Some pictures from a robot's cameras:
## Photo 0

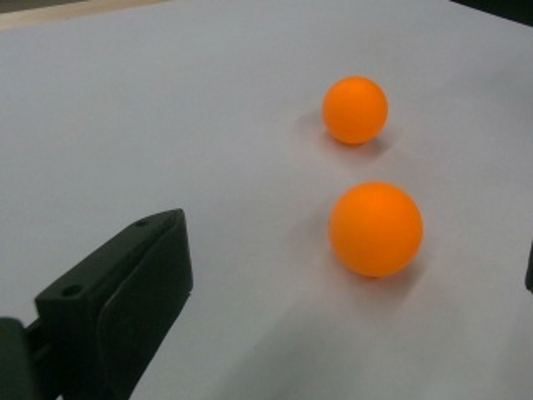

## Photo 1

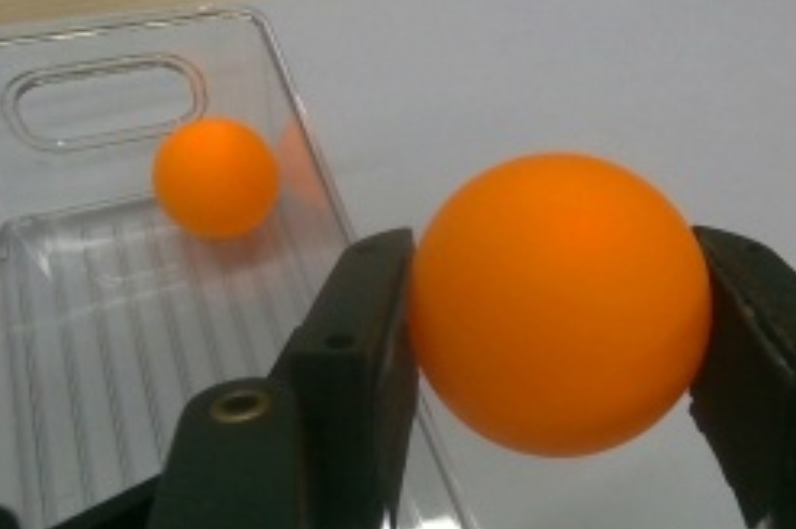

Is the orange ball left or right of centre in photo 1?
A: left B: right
A: left

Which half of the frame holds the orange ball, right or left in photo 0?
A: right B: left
A: right

